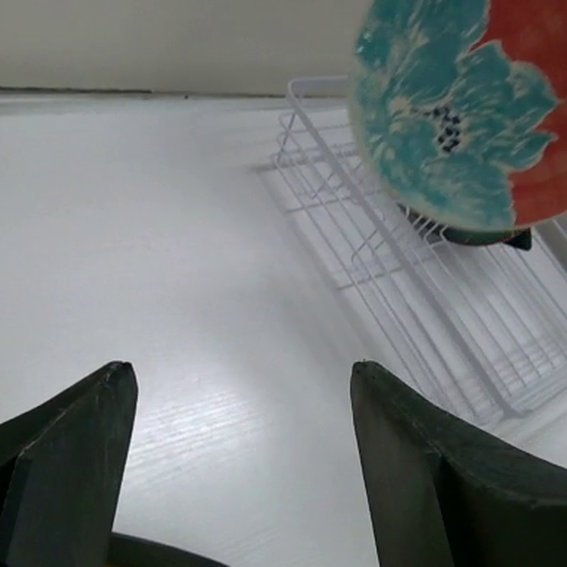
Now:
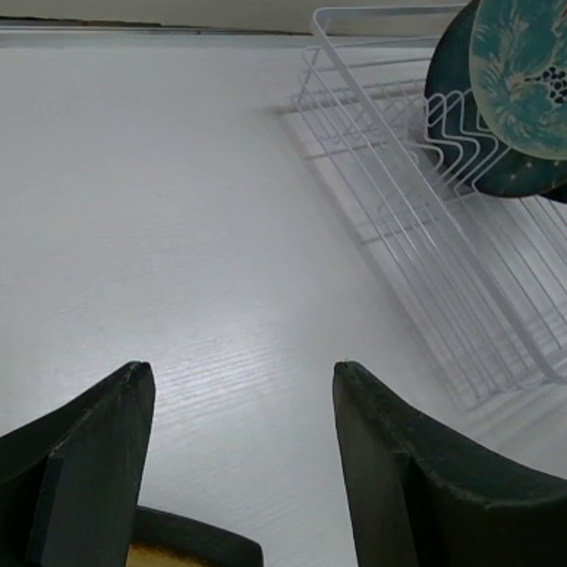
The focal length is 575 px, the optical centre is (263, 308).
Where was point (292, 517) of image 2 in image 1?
[270, 547]
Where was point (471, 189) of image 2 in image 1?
[439, 238]
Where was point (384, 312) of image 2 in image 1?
[358, 354]
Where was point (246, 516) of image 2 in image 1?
[228, 546]
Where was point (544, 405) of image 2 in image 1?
[510, 439]
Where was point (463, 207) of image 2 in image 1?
[432, 255]
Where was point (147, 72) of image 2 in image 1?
[138, 135]
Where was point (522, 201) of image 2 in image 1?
[488, 249]
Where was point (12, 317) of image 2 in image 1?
[11, 361]
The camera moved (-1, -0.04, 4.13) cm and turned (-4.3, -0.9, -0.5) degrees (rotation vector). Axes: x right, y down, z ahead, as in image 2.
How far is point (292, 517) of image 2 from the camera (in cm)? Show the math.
In image 1: (270, 547)
Lens distortion: small
Corrected for the turn = (270, 547) rotated by (4.3, 0.9, 0.5) degrees = (277, 498)
Shift in y = 498 - 517 = -19 px
Pixels from centre = 498 - 308 = 190 px
Depth = (focal length * move down - pixels from centre * move ahead) / shift = (575 * (-0.04) - 190 * 4.13) / (-19) = (-23 - 784.7) / (-19) = -807.7 / (-19) = 42.5 cm
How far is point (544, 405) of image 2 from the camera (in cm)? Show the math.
In image 1: (510, 439)
Lens distortion: small
Corrected for the turn = (510, 439) rotated by (4.3, 0.9, 0.5) degrees = (516, 397)
Shift in x = 516 - 544 = -28 px
Pixels from centre = 516 - 263 = 253 px
Depth = (focal length * move right - pixels from centre * move ahead) / shift = (575 * (-1) - 253 * 4.13) / (-28) = (-575 - 1044.89) / (-28) = -1619.89 / (-28) = 57.9 cm
